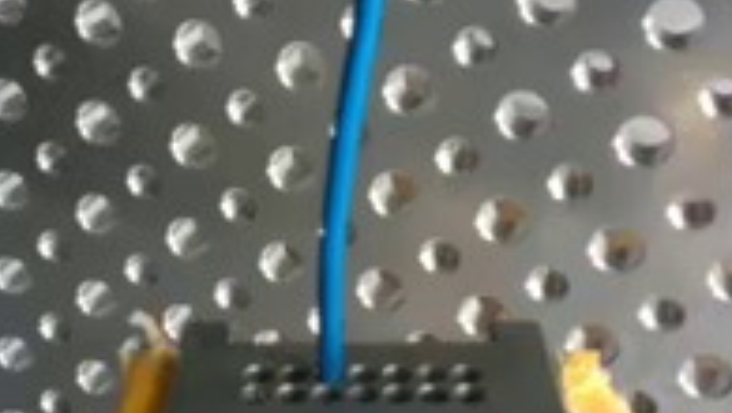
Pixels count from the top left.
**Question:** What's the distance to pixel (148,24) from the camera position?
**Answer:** about 20.6 cm

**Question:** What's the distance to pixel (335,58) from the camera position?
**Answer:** about 19.7 cm

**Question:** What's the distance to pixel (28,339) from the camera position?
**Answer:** about 24.6 cm

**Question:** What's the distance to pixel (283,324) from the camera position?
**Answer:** about 22.3 cm

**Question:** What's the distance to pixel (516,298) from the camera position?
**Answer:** about 20.5 cm

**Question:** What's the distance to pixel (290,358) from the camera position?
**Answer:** about 11.8 cm

